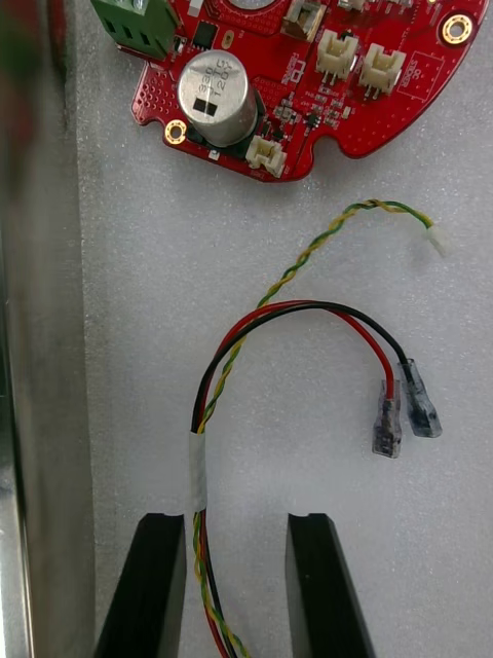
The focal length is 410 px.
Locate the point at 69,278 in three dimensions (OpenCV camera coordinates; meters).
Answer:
(-0.047, -0.014, 0.113)

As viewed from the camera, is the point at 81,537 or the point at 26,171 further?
the point at 81,537

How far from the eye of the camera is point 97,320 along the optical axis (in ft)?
0.387

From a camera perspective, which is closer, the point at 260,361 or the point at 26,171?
the point at 26,171

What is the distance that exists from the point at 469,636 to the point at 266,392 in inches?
4.09

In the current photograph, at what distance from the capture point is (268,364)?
118 mm

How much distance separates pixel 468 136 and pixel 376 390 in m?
0.074

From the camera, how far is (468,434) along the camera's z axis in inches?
4.71

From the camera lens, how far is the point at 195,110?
86mm

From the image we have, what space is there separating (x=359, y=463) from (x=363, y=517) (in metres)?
0.018

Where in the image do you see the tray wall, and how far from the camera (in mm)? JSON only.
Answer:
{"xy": [42, 360], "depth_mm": 103}

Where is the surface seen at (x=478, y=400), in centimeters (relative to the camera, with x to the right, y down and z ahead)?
(7.1, 2.1, 11.8)

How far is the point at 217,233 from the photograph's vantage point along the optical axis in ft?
0.372

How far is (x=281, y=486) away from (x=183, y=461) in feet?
0.102

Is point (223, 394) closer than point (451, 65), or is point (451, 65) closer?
point (451, 65)

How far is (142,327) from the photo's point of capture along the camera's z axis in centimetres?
11.8

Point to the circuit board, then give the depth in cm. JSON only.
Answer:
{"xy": [298, 83], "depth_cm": 9.6}

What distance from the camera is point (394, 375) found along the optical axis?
0.386 ft

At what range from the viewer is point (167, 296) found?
0.116 meters
